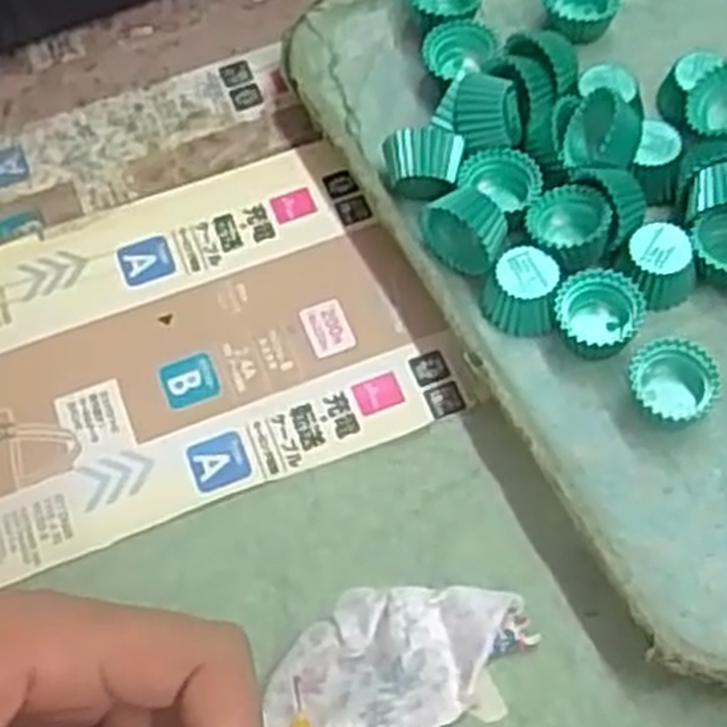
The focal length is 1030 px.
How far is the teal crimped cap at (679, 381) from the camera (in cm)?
36.8
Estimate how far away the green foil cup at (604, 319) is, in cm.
37.9
